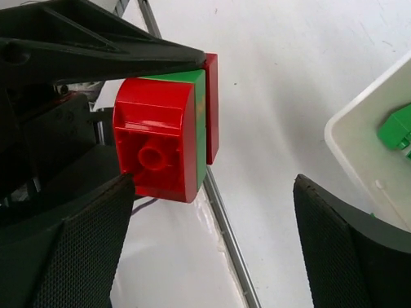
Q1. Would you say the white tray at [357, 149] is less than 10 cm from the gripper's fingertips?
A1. nope

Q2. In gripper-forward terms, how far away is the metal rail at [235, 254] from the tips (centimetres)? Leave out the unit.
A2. 9.5

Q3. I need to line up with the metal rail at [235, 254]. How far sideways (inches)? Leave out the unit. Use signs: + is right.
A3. +0.7

